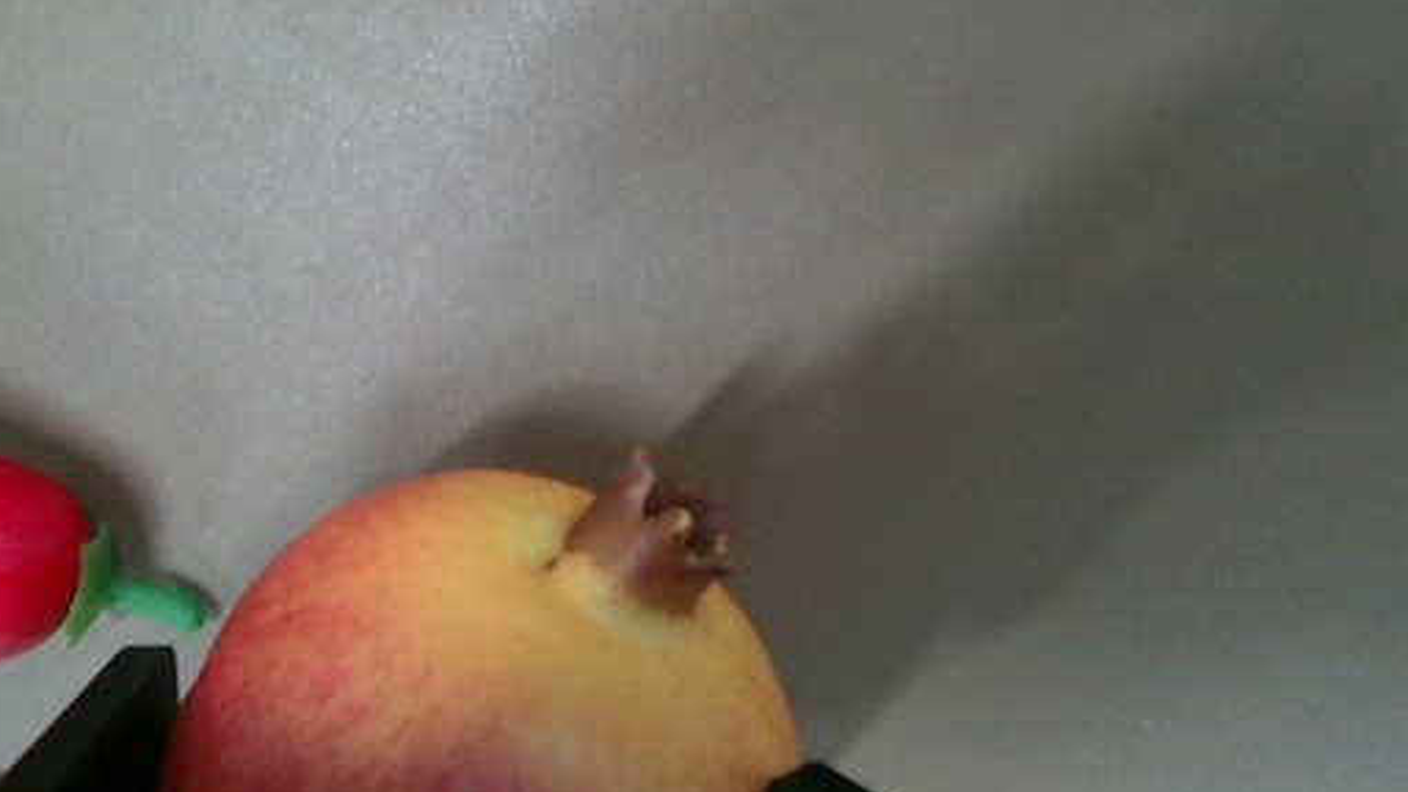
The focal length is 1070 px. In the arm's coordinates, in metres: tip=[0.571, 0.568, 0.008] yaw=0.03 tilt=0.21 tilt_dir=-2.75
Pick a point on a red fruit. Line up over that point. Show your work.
Red fruit: at (476, 721)
Where the gripper would land: (529, 632)
Error right in the picture: about 0.009 m, after correcting for the viewing angle (in raw pixels, the point is left of the landing spot)
Error up in the picture: about 0.022 m, after correcting for the viewing angle (in raw pixels, the point is below the landing spot)
Picture right, in the arm's axes = (cos(yaw), sin(yaw)) = (cos(0.03), sin(0.03)) = (1.000, 0.030)
Picture up, in the arm's axes = (-sin(yaw), cos(yaw)) = (-0.030, 1.000)
Move = error right * picture right + error up * picture up = 0.009 * (1.000, 0.030) + 0.022 * (-0.030, 1.000) = (0.008, 0.022) m
New position = tip + move = (0.571, 0.568) + (0.008, 0.022) = (0.579, 0.590) m
Length of the move = sqrt(0.008^2 + 0.022^2) = 0.023 m
Already lined up (within 0.02 m)? 0.023 >= 0.02, so no
